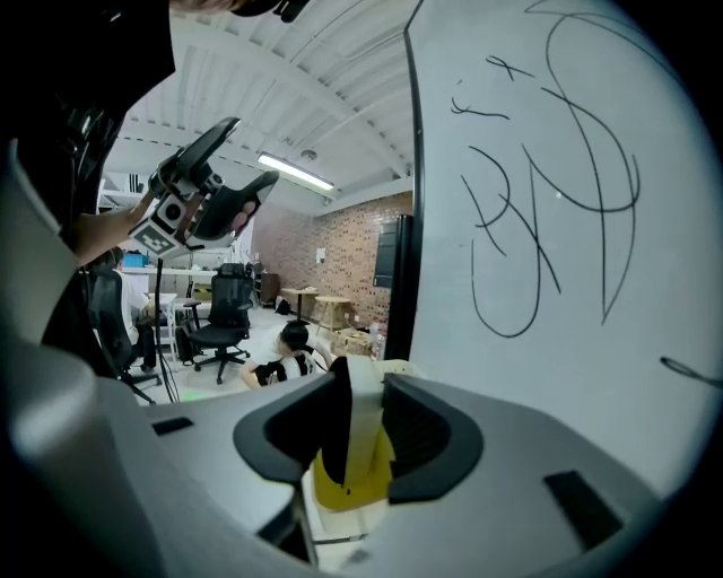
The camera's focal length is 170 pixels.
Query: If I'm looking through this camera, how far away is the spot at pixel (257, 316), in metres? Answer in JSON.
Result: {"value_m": 3.65}
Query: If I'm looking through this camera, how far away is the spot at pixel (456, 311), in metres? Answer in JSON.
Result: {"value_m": 0.12}
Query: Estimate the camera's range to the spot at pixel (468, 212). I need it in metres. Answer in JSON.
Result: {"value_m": 0.11}
